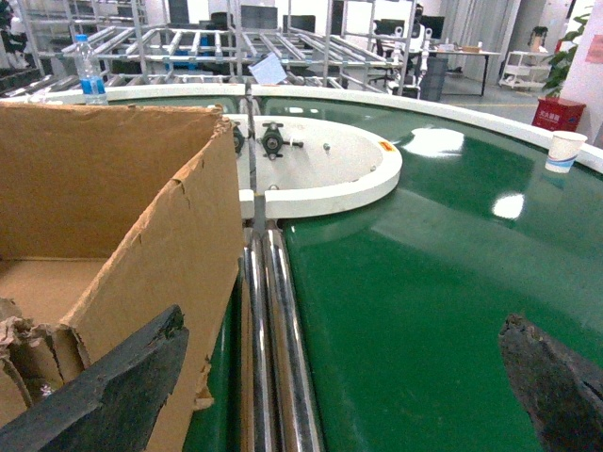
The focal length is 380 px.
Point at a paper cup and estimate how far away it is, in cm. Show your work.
Position in the image: (565, 152)
Endpoints: (560, 172), (570, 132)
Size in pixels = sqrt((570 - 560)**2 + (172 - 132)**2) = 41 px
Actual size ~ 9.9 cm
Depth = focal length * actual size / size in pixels = 380 * 9.9 / 41 = 91.8 cm
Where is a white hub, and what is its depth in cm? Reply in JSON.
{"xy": [330, 169], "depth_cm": 106.0}
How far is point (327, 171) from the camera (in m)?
1.066
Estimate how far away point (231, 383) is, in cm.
36.2
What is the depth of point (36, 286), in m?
0.433
